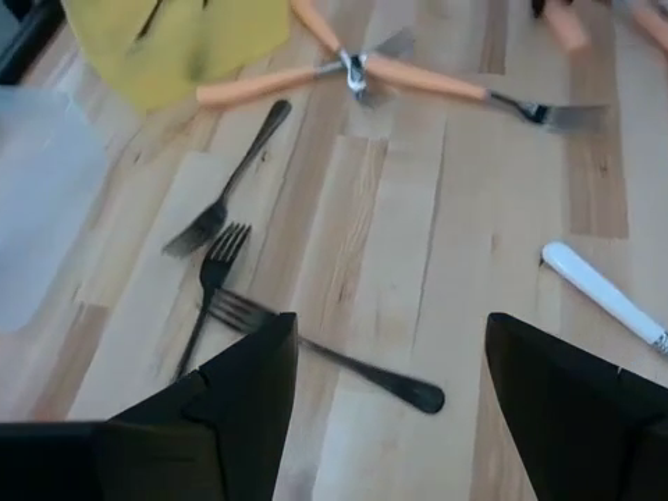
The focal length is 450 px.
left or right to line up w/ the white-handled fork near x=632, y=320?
I'd say right.
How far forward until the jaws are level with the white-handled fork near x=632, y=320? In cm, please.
Something like 15.1 cm.
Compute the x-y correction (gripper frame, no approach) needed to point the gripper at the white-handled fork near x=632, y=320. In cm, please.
It's 16.4 cm to the right and 7.8 cm down.
